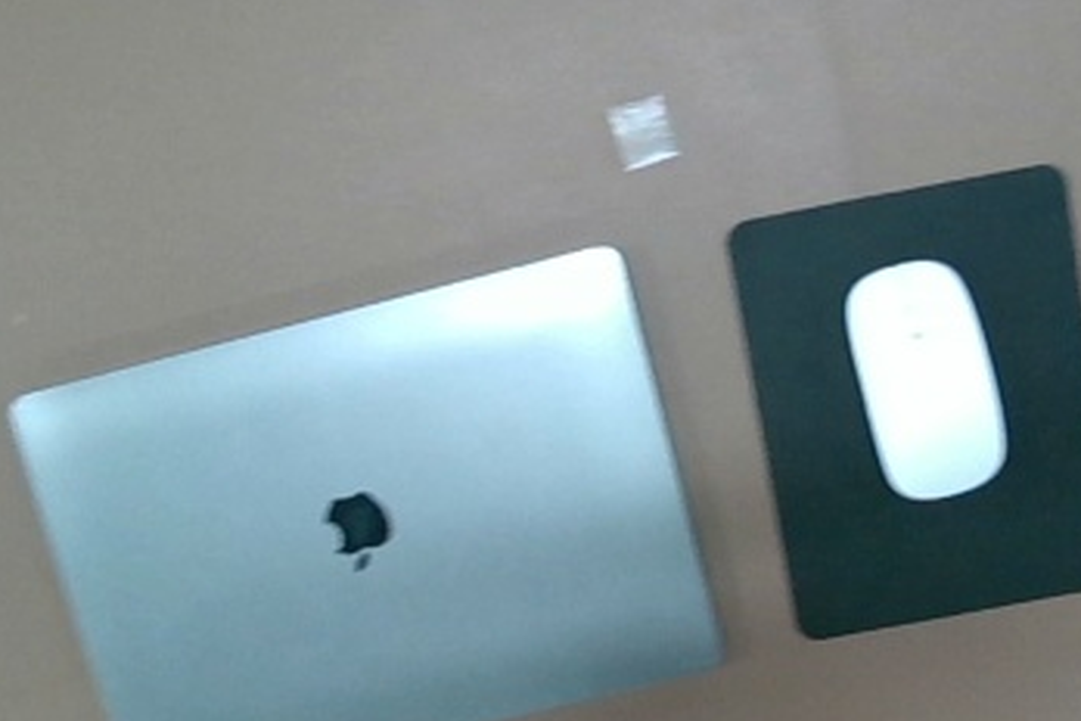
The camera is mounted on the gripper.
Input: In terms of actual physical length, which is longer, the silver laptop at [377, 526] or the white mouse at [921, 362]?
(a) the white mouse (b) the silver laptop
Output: (b)
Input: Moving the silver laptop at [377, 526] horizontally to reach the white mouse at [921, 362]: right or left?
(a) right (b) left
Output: (a)
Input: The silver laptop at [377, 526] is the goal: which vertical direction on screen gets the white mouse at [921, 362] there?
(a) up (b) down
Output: (b)
